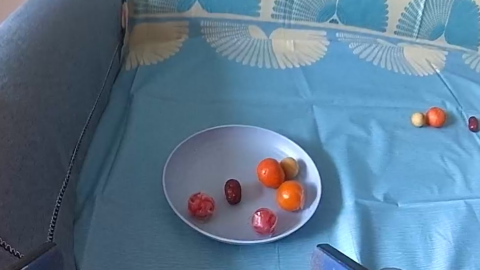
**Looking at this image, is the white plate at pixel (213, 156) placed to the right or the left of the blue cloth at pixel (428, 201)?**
Left.

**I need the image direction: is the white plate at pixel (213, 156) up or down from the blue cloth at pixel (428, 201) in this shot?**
Up.

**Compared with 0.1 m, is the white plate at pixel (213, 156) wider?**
Yes.

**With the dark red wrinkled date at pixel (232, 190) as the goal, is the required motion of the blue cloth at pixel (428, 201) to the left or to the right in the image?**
Left.

